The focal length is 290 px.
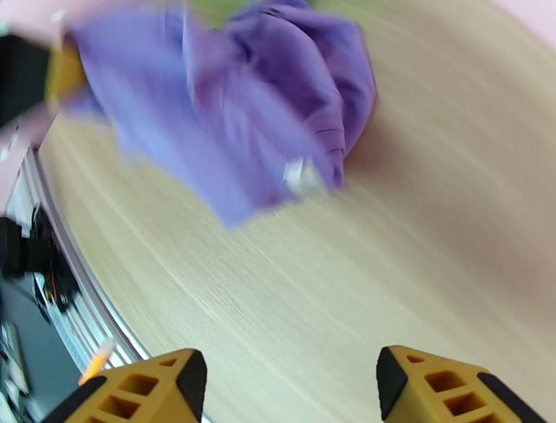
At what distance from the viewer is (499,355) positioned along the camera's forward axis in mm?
206

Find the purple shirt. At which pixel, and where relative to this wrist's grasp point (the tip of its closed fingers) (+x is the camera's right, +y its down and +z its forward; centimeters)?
(236,111), offset (-3.0, -10.6, 5.8)

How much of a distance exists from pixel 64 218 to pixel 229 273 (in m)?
0.31

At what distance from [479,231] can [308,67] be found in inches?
8.59

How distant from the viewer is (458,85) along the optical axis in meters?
0.25

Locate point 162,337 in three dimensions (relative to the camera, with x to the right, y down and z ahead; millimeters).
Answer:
(-141, 133, 287)

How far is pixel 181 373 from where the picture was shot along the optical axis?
0.07m

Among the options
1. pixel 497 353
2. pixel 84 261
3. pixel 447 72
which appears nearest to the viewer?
pixel 497 353

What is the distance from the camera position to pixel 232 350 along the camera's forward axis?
10.55 inches

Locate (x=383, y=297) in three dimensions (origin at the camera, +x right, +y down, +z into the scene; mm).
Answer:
(86, 70, 245)

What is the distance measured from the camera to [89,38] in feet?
0.35

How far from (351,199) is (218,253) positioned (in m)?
0.14

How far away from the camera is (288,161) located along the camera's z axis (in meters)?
0.16

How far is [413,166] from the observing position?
255 mm

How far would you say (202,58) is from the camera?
0.13 m

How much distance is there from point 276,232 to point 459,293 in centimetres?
18.3

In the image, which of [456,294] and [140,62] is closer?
[140,62]
